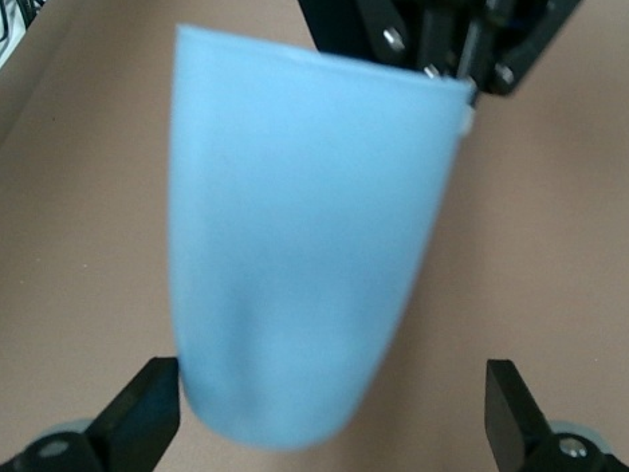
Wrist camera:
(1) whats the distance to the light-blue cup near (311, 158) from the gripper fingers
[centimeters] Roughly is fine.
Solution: The fingertips are 8 centimeters from the light-blue cup near (311, 158).
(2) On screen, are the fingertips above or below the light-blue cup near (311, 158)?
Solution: In the image, the fingertips are below the light-blue cup near (311, 158).
